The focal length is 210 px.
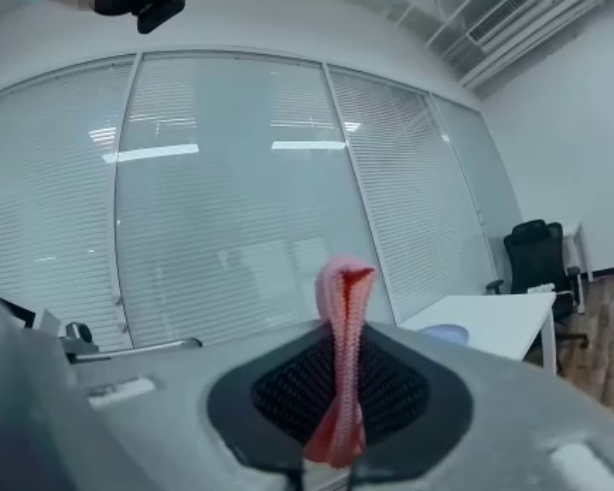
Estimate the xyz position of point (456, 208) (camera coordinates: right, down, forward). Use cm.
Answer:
(106.2, -24.1, 127.0)

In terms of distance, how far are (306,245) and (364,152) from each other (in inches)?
25.09

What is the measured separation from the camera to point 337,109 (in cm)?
106.3

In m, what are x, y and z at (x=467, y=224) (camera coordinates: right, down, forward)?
(1.174, -0.126, 1.285)

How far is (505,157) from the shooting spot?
1698 mm

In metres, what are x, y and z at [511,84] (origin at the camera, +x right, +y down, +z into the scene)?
(2.377, -1.883, 1.344)

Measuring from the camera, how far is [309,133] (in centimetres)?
98.9

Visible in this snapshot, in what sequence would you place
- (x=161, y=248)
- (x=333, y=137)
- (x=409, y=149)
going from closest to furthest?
(x=161, y=248) < (x=333, y=137) < (x=409, y=149)

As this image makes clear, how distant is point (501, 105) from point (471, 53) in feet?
2.578

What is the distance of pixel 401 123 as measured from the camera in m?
1.239

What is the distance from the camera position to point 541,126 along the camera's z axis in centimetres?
120.9

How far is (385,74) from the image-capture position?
49.32 inches

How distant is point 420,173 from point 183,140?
4.425 ft

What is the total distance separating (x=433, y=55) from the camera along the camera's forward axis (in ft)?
5.439

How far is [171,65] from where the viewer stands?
31.44 inches

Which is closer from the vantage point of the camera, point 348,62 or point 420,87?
point 348,62

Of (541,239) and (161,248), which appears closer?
(161,248)

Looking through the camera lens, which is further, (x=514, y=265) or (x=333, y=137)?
(x=514, y=265)

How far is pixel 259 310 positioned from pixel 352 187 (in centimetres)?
70.7

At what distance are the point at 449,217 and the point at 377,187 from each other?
61.9cm

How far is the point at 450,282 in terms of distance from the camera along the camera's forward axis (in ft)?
3.730

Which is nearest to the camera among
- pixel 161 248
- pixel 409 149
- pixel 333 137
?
pixel 161 248

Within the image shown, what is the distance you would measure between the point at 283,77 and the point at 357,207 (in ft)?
2.806
